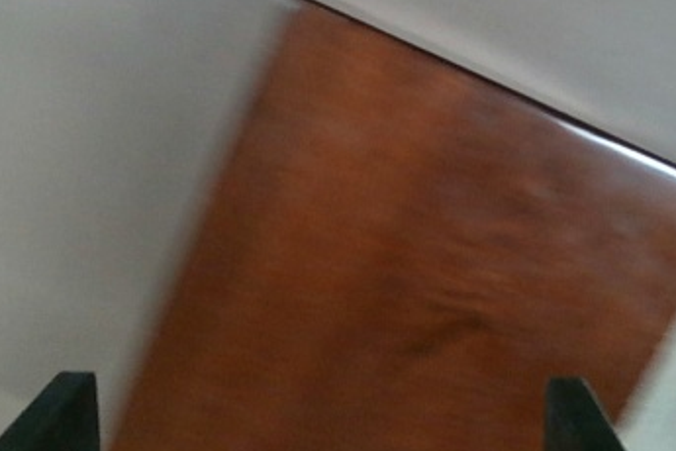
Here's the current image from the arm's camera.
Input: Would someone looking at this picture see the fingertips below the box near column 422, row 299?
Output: yes
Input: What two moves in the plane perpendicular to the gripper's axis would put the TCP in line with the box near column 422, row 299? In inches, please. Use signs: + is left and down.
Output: [-1.5, 1.9]
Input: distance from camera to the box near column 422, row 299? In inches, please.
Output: 15.7
